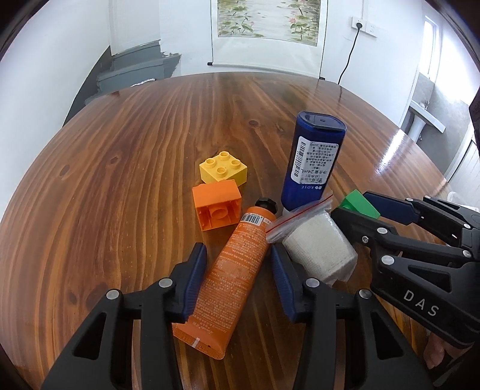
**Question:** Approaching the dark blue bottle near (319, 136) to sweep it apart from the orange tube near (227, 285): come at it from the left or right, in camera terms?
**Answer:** left

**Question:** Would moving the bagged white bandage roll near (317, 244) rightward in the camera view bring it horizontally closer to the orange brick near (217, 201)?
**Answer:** no

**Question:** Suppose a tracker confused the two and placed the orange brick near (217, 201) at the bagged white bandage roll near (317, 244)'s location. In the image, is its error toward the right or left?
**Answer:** right

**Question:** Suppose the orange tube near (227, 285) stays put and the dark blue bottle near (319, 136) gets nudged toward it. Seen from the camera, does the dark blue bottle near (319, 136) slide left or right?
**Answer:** left

